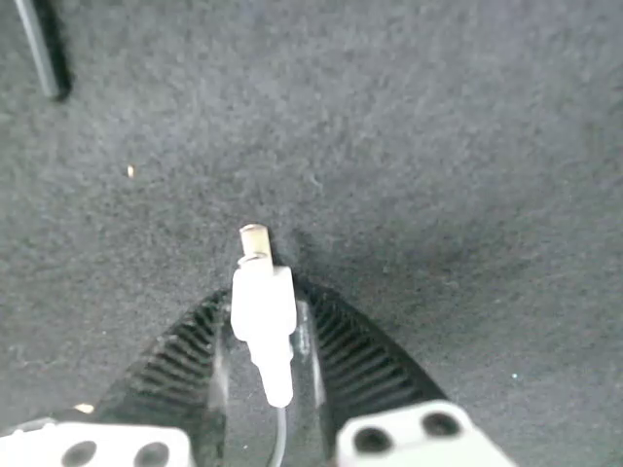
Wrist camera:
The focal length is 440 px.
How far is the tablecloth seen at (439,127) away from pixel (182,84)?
about 6.6 centimeters
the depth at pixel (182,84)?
about 11.0 centimeters
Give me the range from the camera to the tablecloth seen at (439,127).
about 11.5 centimeters
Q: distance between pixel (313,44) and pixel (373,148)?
about 3.0 centimeters
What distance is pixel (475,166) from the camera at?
about 12.0 centimeters
